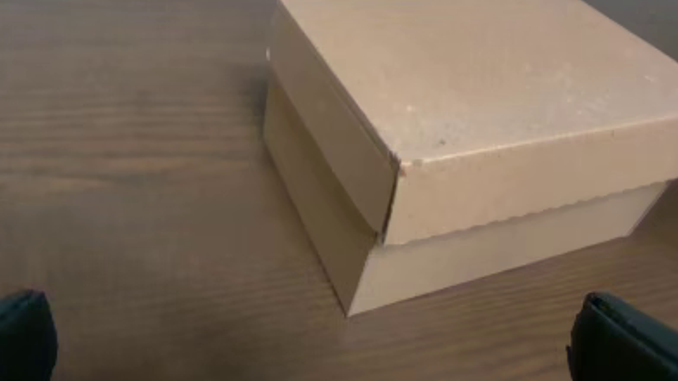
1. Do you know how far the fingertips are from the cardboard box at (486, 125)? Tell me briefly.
Something like 0.154 m.
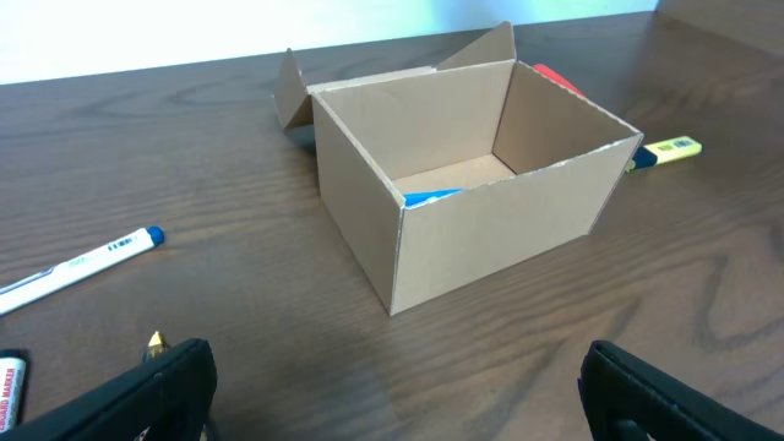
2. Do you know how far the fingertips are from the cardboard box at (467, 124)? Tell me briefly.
Something like 0.317 m.
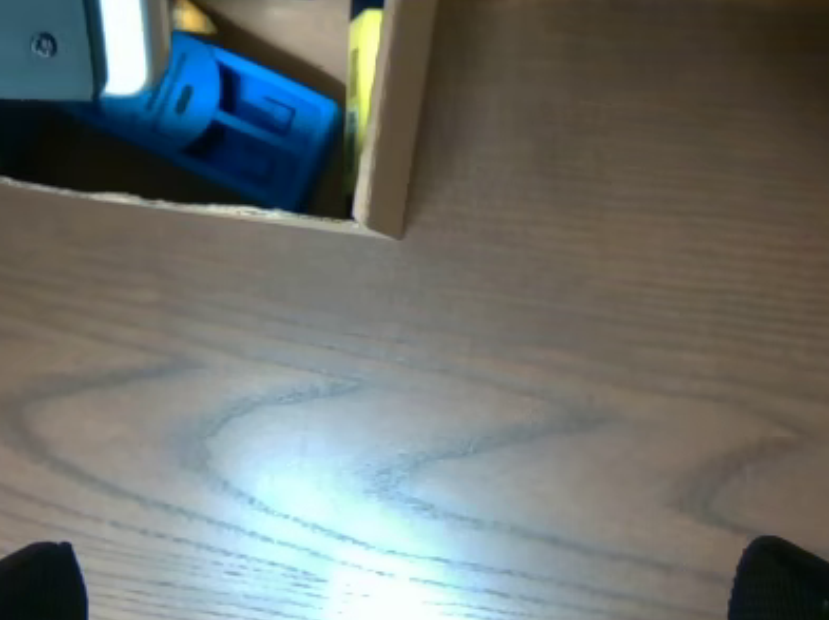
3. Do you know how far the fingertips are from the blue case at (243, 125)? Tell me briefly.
Something like 0.240 m.
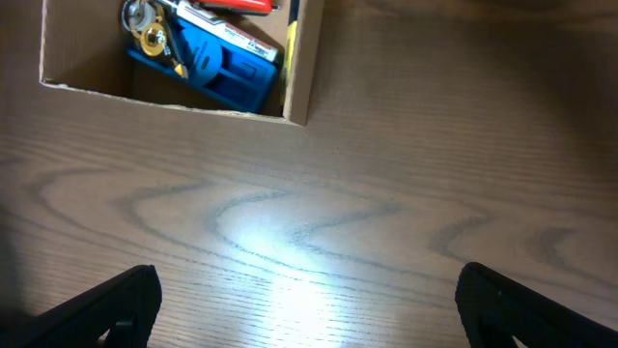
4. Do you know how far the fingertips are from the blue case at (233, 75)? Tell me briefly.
Something like 0.240 m.
